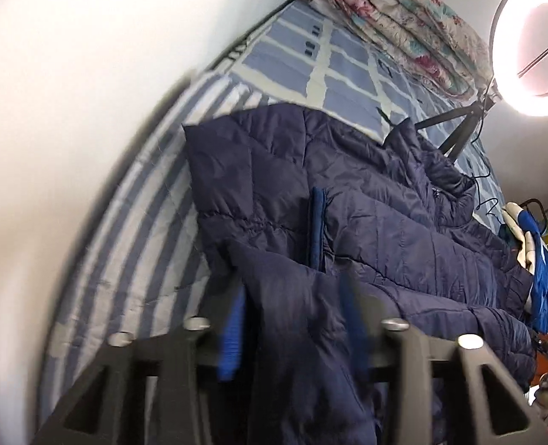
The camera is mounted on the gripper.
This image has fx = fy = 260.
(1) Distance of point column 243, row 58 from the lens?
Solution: 343mm.
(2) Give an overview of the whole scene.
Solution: A navy quilted jacket lies across a bed covered in blue and pale striped and patterned fabric, with the dark gripper reaching in from the bottom. Floral fabric is bunched up at the far end, near a glowing ring light on a black stand. A pale, blurry surface runs along the left side, and some blue and cream items sit at the right edge.
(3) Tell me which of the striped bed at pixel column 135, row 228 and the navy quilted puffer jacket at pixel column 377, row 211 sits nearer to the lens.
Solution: The striped bed.
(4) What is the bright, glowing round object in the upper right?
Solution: It looks like a ring light on a stand.
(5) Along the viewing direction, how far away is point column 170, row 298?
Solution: 170mm.
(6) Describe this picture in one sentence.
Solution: A dark navy quilted jacket is spread out on a striped bed, with a black gripper in the foreground and a lit ring light in the upper right.
